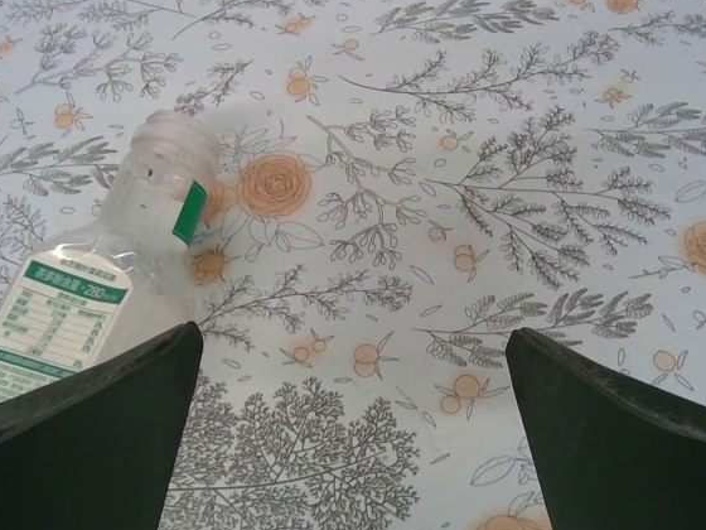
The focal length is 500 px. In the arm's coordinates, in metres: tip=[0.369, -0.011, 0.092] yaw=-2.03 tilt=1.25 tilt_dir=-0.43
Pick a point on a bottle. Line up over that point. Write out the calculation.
Bottle: pixel (105, 287)
Spot straight below the gripper: (368, 383)
Error right in the picture ≈ -0.100 m
Error up in the picture ≈ 0.029 m
Picture right, in the arm's axes = (cos(yaw), sin(yaw)) = (cos(-2.03), sin(-2.03)) = (-0.443, -0.896)
Picture up, in the arm's axes = (-sin(yaw), cos(yaw)) = (0.896, -0.443)
Move = error right · picture right + error up · picture up = -0.100 · (-0.443, -0.896) + 0.029 · (0.896, -0.443) = (0.070, 0.077) m
Target = tip + move = (0.369, -0.011) + (0.070, 0.077) = (0.439, 0.066) m
Length of the move = √(0.070² + 0.077²) = 0.104 m
Lined up already (within 0.02 m)? 0.104 ≥ 0.02, so no
